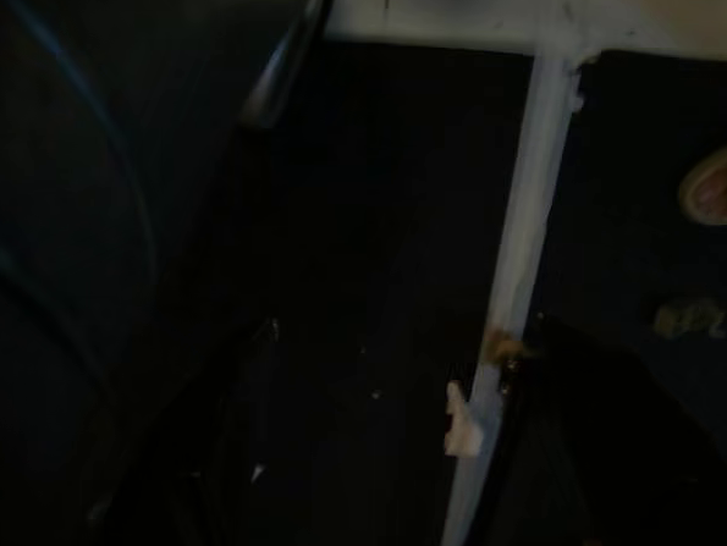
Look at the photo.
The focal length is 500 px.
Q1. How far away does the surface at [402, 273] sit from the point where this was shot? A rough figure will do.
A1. Maybe 59 centimeters.

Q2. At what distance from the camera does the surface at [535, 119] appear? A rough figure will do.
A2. Close to 54 centimeters.

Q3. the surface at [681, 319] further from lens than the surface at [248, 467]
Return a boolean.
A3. True

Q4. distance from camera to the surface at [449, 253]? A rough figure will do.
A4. The camera is 58 centimeters from the surface at [449, 253].

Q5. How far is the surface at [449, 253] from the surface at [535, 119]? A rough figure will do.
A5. 18 centimeters

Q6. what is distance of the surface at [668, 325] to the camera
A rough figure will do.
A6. The depth is 64 centimeters.

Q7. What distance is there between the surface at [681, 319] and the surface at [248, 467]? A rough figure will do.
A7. I'd say 70 centimeters.

